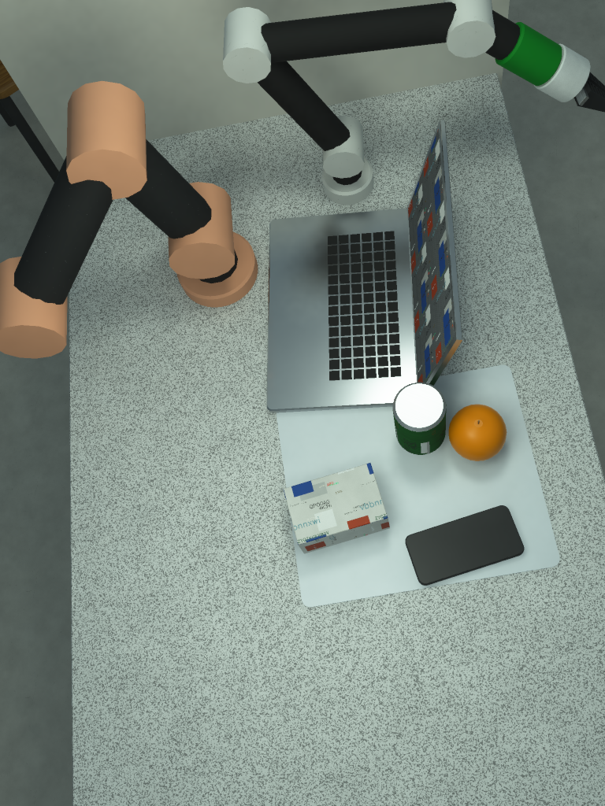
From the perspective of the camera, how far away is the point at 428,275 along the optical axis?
4.120 ft

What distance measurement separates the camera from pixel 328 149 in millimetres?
1356

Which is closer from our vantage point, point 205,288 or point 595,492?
point 595,492

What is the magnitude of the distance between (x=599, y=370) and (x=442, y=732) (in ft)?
3.845

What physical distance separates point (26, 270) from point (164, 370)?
0.301m

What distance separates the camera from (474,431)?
1200 millimetres

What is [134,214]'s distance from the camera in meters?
1.524

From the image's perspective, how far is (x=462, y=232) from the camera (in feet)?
4.633

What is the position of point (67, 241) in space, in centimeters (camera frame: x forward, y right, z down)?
(114.8, -31.5, -21.7)

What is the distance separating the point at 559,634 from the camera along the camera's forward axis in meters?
1.156

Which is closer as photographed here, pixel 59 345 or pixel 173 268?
pixel 59 345

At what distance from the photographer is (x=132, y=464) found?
1.342 metres

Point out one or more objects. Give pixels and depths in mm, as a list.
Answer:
- can (420, 418): 1182 mm
- phone (464, 545): 1209 mm

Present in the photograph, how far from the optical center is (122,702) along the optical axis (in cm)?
120.7

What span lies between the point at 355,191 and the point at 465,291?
254 mm

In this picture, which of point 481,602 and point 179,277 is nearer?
point 481,602

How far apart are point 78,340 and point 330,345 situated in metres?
0.432

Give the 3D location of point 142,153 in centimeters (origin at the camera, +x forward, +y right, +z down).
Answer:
(110.5, -20.6, -32.3)
